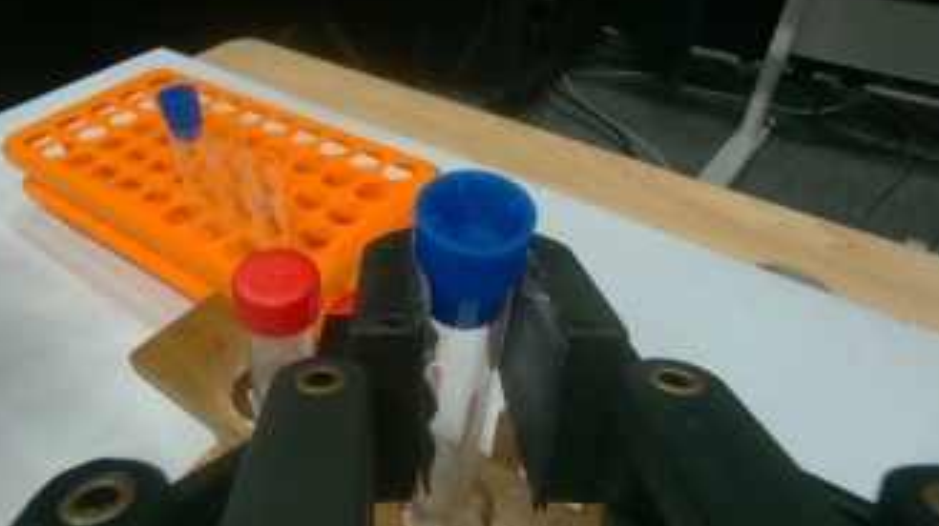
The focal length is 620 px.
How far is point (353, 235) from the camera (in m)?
0.29
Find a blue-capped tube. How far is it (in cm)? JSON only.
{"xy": [465, 255], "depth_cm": 6.8}
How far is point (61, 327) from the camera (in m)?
0.32
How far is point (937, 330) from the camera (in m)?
0.32
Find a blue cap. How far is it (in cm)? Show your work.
Position in the image: (473, 207)
Endpoints: (475, 172), (475, 327)
Size in the image = 327 - 172 = 155 px
Actual size: about 1.9 cm
Distance from the camera = focal length * actual size / size in the image = 620 * 1.9 / 155 = 7.6 cm
